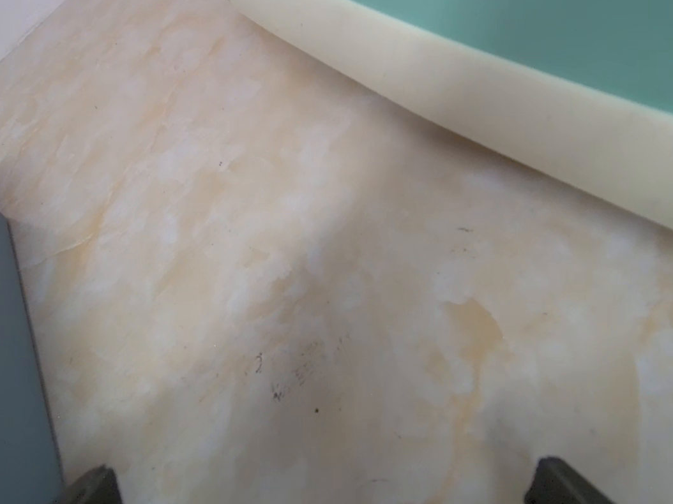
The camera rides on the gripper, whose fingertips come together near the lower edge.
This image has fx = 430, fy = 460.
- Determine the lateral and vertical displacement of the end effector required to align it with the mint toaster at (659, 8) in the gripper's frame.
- Move 67 millimetres right and 89 millimetres up.
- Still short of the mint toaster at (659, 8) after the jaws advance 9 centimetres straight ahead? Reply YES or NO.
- NO
